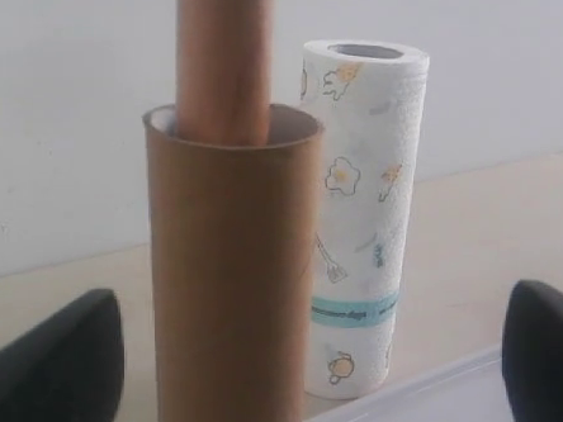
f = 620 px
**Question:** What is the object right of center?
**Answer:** A roll of patterned paper towels

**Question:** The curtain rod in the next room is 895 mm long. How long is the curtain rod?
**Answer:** The curtain rod is 895 mm long.

**Question:** Find the real distance, not the image one, between the tube at (x=235, y=321) and the roll at (x=368, y=207). Reply in plain English.
**Answer:** The vector from the tube at (x=235, y=321) to the roll at (x=368, y=207) has a length of 23.5 centimetres.

**Question:** Which sits in front relative to the camera, the spot at pixel (x=94, y=208) or the spot at pixel (x=293, y=222)? Reply in plain English.
**Answer:** Comparing how far the spot at pixel (x=94, y=208) and the spot at pixel (x=293, y=222) are from the camera, the nearer is the spot at pixel (x=293, y=222).

**Question:** Is the tube at (x=235, y=321) more than 25 centimetres from where the picture was taken? (Y/N)
**Answer:** N

**Question:** How far away from the viewer does the roll at (x=368, y=207) sit? Reply in plain English.
**Answer:** Seen from the camera, the roll at (x=368, y=207) lies at a depth of 39.2 centimetres.

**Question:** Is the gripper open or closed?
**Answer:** It's open

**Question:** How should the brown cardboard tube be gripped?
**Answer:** Grip it gently around its sides so that the cardboard doesn't get crushed.

